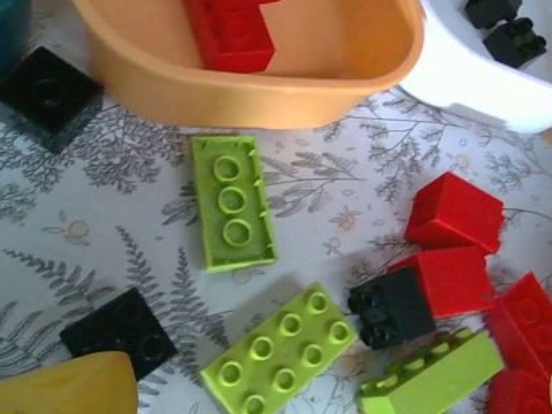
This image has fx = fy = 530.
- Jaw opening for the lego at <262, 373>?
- ~1.2 in
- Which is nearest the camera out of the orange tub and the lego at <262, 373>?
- the lego
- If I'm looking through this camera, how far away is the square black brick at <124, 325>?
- ~7.8 in
